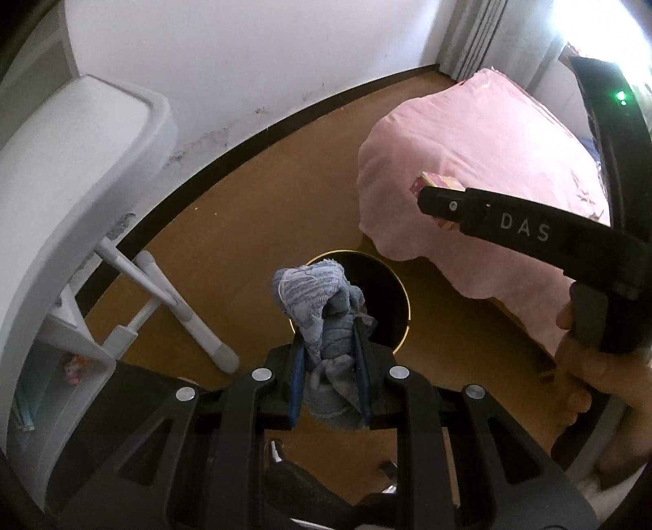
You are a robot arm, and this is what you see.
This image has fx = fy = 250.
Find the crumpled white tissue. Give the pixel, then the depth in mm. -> Not in the image.
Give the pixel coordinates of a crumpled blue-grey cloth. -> (316, 298)
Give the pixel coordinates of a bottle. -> Not in view.
